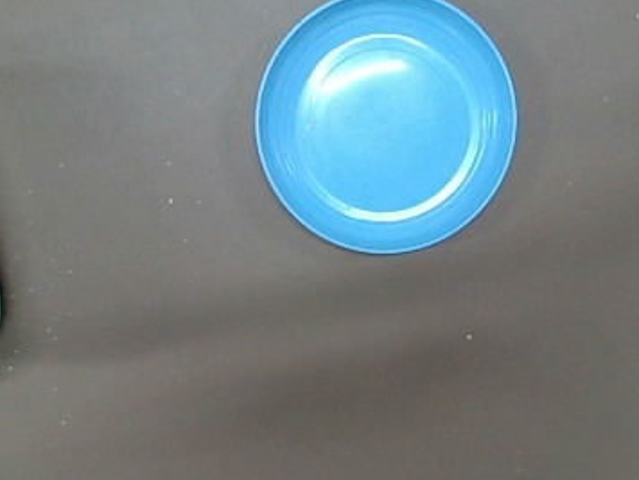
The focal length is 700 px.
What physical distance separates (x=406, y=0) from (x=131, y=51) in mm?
215

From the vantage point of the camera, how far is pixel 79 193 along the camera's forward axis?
56.2 cm

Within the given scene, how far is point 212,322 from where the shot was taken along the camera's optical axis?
1.901 feet

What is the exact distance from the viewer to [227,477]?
600mm

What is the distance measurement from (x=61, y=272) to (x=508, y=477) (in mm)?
421

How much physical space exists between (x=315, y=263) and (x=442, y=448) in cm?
19.7

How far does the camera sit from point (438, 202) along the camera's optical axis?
556 mm

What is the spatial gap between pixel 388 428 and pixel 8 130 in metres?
0.398

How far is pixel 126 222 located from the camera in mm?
566

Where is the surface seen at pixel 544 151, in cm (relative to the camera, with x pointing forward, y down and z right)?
(56.2, -7.1, 18.1)

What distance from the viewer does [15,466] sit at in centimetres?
59.7

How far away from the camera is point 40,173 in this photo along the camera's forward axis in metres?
0.559

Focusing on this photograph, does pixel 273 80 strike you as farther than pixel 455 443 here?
No

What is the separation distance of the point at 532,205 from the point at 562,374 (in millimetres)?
148

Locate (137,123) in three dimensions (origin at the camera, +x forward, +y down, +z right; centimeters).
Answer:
(55.4, -9.2, -14.4)

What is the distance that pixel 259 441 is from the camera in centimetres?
59.6

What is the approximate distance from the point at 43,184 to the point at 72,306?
0.102m

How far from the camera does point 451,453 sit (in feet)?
1.965

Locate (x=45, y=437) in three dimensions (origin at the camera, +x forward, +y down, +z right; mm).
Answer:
(593, 171, -236)

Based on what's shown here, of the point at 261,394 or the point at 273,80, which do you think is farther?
the point at 261,394

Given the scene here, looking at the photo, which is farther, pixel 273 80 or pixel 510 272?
pixel 510 272
